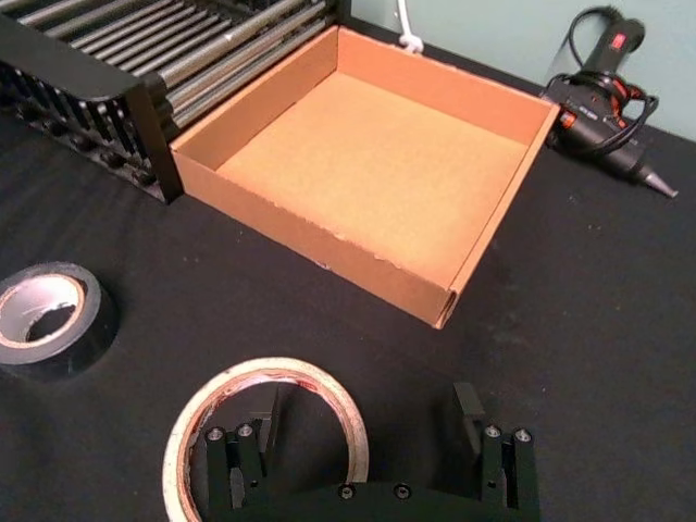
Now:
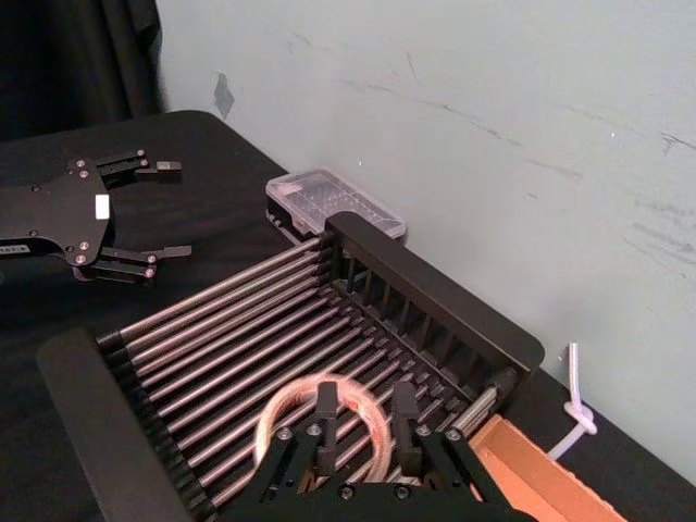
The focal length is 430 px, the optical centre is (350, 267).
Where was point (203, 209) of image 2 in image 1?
out of view
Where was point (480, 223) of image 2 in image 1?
out of view
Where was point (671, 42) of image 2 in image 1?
out of view
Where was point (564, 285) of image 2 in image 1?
out of view
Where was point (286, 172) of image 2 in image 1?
out of view
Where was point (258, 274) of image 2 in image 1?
out of view
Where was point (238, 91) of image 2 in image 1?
out of view
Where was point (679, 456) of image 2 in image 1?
[484, 52]
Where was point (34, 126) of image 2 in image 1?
out of view
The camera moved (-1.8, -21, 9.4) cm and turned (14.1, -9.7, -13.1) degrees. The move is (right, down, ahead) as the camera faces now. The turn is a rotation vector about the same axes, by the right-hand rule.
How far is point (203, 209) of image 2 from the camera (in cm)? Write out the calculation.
Same point in image 1: out of view, so can't triangulate
Depth by eye ≈ 54.4 cm
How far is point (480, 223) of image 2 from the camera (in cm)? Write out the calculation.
Same point in image 1: out of view, so can't triangulate
Depth by eye ≈ 39.5 cm
